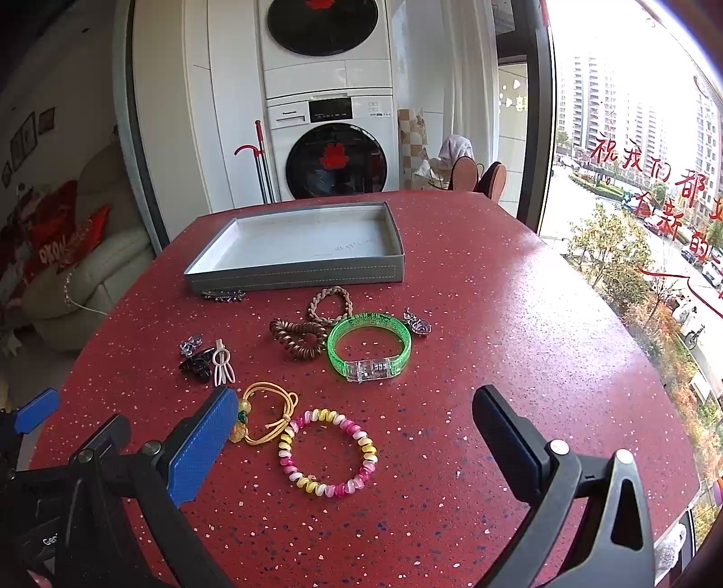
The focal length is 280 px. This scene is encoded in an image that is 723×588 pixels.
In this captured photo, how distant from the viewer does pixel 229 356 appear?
0.255 metres

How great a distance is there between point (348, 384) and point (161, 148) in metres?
1.205

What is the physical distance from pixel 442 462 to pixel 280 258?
33.5cm

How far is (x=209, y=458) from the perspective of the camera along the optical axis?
7.8cm

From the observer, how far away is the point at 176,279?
391mm

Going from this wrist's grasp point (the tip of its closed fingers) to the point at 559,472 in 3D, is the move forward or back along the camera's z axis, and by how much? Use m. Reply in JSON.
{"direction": "back", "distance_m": 0.080}

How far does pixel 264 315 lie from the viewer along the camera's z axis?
30.2cm

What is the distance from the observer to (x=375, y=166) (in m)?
1.227

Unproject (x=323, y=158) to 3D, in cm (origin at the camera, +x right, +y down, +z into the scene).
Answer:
(-14.4, -70.8, 117.9)

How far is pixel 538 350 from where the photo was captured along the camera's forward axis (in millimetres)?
231

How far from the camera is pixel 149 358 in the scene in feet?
0.841

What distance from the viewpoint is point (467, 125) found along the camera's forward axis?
974 millimetres

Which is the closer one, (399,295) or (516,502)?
(516,502)

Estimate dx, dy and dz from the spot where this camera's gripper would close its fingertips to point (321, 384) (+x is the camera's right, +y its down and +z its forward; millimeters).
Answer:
(-29, 27, 97)

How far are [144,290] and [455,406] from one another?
489 mm

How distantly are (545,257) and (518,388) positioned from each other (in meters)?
0.278

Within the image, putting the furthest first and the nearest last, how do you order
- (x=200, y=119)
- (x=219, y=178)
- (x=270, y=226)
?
(x=219, y=178), (x=200, y=119), (x=270, y=226)

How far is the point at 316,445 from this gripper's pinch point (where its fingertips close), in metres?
0.087

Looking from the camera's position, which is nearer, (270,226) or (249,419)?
(249,419)

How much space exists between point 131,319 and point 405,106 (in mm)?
1454

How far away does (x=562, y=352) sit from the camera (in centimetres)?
22.4

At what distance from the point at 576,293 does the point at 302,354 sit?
0.361 m

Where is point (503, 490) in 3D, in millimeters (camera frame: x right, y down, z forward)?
(102, 123, 140)

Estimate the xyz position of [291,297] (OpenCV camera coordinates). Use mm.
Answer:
(-74, -13, 324)

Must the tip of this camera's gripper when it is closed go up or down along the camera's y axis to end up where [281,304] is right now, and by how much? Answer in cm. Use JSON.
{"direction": "up", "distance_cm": 4.1}

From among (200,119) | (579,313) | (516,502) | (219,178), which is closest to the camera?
(516,502)

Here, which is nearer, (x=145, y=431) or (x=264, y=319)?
(x=145, y=431)
